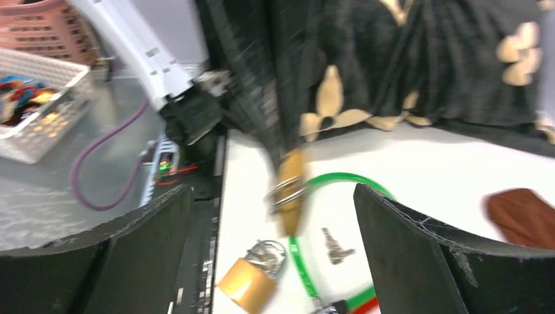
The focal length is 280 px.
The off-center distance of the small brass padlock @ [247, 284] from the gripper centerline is 0.036 m to the left.
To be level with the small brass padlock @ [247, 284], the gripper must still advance 0.026 m.
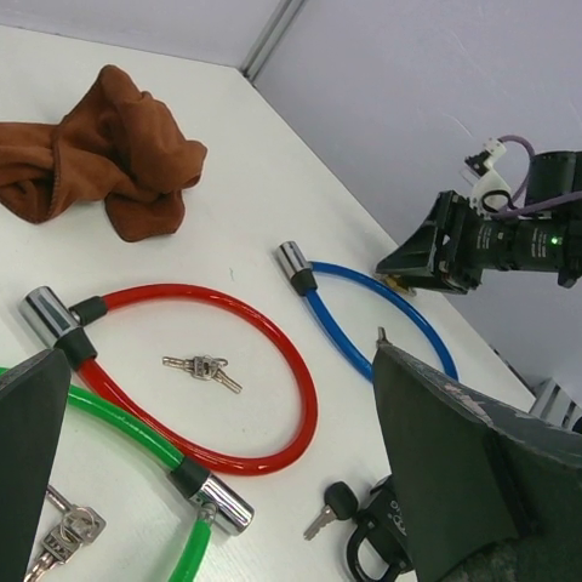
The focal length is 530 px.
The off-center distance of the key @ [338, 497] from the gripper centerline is 0.087 m to the right.
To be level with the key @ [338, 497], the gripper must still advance 0.051 m.
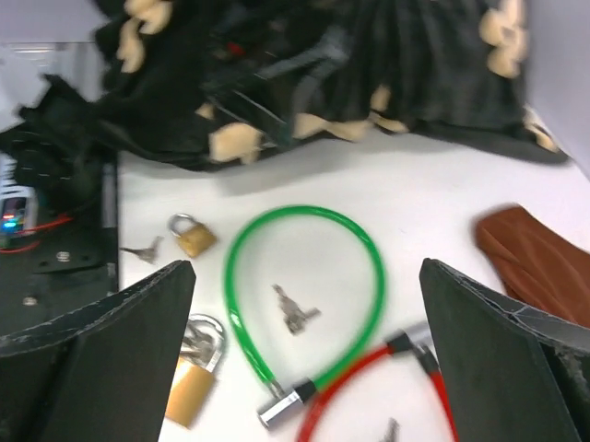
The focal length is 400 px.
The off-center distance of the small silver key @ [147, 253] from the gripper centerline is 0.183 m to the left.
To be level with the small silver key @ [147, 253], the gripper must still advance 0.176 m.
